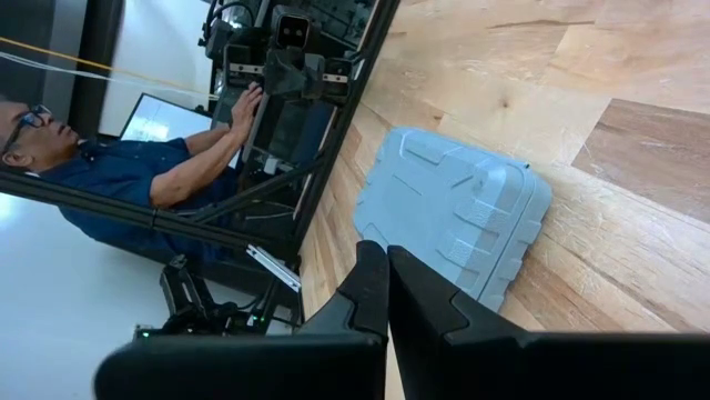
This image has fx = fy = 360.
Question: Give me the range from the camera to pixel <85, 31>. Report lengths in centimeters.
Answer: roughly 230.4 cm

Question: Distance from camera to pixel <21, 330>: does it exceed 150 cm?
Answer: yes

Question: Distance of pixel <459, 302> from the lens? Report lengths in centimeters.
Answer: roughly 6.9 cm

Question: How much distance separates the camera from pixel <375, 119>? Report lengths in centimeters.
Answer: roughly 57.4 cm

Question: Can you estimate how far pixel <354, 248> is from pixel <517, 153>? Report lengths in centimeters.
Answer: roughly 28.7 cm

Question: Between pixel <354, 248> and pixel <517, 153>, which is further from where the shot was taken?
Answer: pixel <354, 248>

